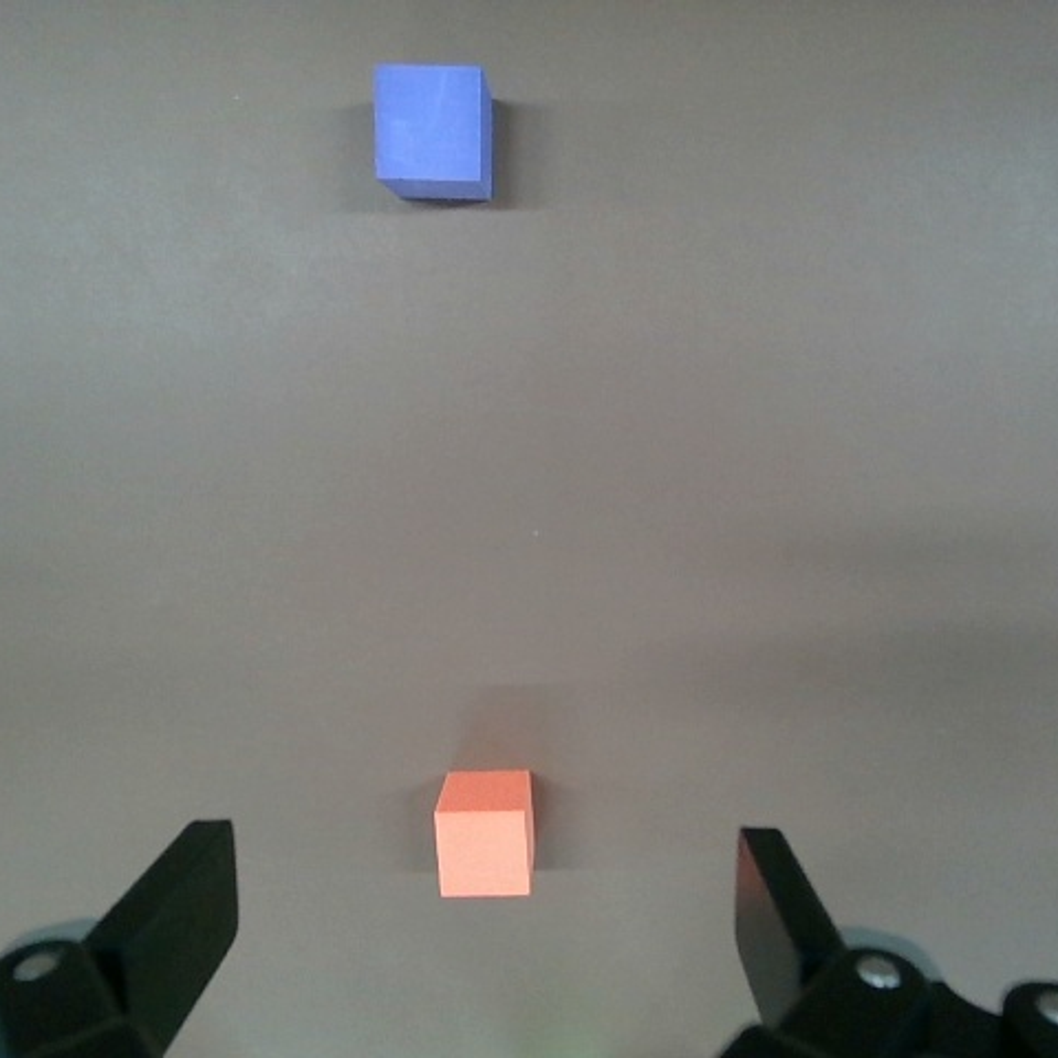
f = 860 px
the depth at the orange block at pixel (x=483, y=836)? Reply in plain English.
Relative to the camera, the orange block at pixel (x=483, y=836) sits at a depth of 22.1 inches.

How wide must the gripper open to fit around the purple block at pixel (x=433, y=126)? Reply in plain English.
The true width of the purple block at pixel (x=433, y=126) is 2.5 inches.

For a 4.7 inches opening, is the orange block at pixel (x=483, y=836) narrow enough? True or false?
True

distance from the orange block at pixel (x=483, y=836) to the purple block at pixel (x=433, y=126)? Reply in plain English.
The Euclidean distance from the orange block at pixel (x=483, y=836) to the purple block at pixel (x=433, y=126) measures 17.1 inches.

